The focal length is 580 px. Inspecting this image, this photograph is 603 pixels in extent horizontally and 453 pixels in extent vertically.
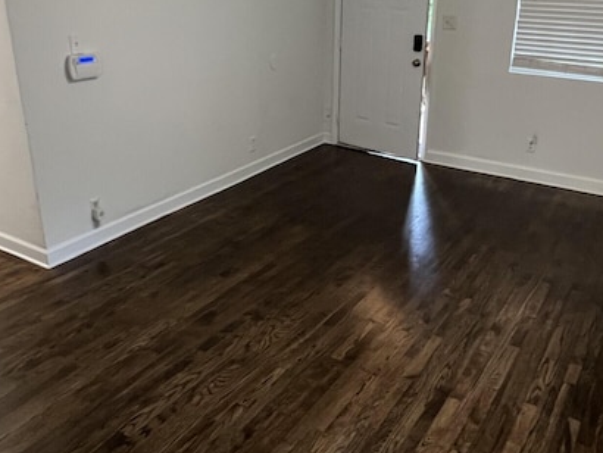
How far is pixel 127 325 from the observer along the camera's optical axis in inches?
114

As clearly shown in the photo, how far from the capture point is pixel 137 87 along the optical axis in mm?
3653

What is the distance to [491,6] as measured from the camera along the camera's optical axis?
14.2 feet

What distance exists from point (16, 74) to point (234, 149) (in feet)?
6.08

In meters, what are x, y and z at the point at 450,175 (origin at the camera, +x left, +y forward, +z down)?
(-1.26, 4.81, -0.43)

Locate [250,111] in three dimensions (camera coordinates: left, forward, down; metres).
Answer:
(0.40, 4.66, -0.93)

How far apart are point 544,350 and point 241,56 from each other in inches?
118

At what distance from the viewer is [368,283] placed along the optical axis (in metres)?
3.23

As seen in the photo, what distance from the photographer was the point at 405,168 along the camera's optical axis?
501 centimetres

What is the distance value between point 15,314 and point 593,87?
4.02 metres

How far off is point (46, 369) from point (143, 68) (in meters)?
1.89

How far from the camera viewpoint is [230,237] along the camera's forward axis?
378 centimetres

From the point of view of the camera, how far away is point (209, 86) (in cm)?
418

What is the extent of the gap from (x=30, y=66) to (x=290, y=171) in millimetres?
2346

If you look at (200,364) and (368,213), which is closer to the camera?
(200,364)

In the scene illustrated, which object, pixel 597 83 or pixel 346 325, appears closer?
pixel 346 325

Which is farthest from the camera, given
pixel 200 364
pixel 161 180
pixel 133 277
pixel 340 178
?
pixel 340 178

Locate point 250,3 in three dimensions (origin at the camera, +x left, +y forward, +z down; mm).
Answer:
(381, 4333, -1683)

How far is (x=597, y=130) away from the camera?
425 cm

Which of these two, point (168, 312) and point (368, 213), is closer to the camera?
point (168, 312)

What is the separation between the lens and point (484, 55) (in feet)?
14.8

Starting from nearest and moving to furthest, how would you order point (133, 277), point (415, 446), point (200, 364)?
point (415, 446), point (200, 364), point (133, 277)

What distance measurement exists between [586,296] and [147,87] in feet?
9.40
